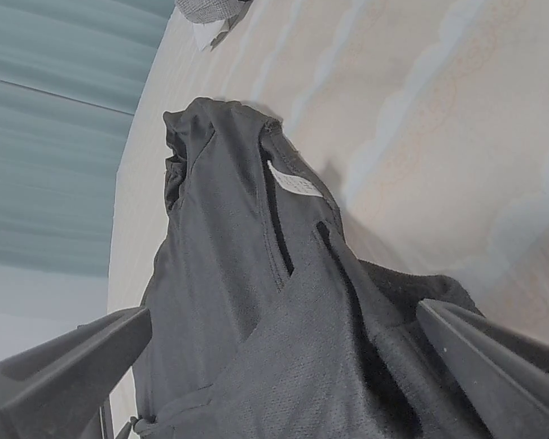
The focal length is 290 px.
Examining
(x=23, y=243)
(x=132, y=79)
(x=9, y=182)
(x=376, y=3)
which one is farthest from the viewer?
(x=23, y=243)

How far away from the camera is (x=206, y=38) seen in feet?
1.142

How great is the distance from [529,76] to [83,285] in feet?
9.608

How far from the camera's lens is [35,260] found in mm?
2031

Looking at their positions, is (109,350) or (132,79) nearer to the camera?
(109,350)

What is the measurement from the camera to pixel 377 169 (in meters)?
0.137

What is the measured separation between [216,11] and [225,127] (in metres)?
0.161

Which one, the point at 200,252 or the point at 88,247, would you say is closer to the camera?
the point at 200,252

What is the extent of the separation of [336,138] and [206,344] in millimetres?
219

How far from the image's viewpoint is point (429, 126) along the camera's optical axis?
0.114 metres

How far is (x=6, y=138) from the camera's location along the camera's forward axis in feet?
4.512

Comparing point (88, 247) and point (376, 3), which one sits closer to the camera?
point (376, 3)

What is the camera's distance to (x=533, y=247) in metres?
0.078

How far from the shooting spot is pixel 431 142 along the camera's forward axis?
0.113 meters

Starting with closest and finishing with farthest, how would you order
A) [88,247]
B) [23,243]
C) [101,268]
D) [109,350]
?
1. [109,350]
2. [23,243]
3. [88,247]
4. [101,268]

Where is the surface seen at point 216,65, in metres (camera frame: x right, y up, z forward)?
(-0.079, 0.204, 0.352)

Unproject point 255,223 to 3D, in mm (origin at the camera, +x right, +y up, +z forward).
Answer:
(-14, -3, 216)

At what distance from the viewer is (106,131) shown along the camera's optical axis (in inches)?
61.90

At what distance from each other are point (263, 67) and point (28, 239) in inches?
99.98

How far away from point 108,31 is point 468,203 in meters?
1.691

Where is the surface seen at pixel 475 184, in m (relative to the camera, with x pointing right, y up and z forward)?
(0.076, 0.011, 0.096)

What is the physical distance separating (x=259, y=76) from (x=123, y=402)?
2.791 ft

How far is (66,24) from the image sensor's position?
1066 millimetres
